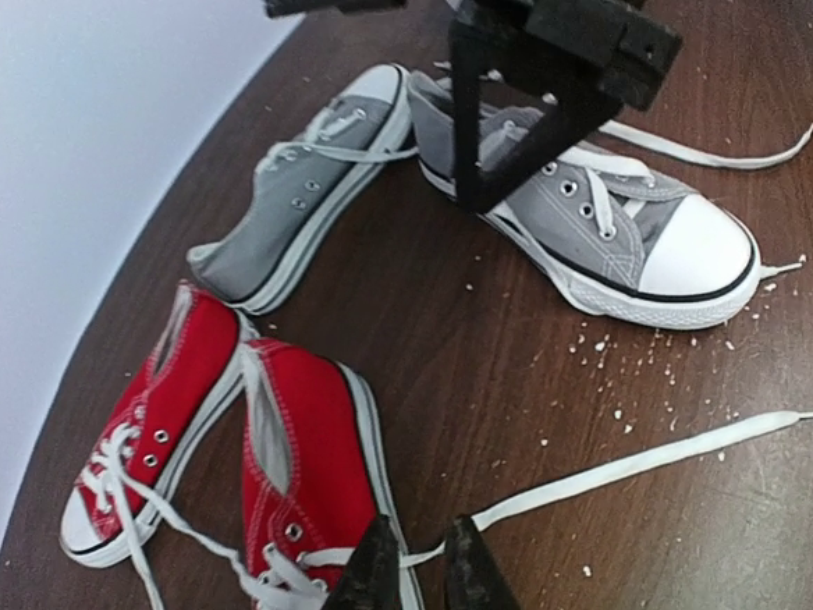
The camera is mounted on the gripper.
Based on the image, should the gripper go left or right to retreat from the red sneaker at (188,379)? right
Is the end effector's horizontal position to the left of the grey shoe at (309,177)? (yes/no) no
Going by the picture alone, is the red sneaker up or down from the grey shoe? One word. down
